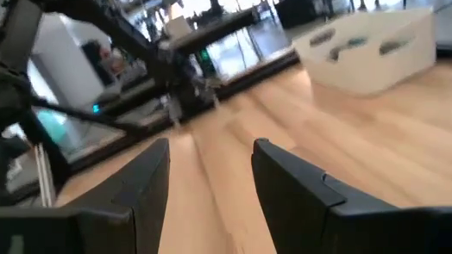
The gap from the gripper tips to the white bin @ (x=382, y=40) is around 15 inches.
